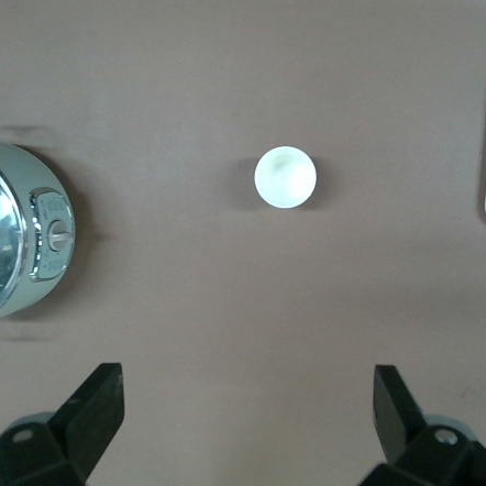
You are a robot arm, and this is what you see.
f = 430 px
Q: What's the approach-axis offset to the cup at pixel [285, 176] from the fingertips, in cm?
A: 41.3 centimetres along the approach axis.
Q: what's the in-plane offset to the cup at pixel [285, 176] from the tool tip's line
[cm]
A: You'd go 2.3 centimetres right and 9.3 centimetres up.
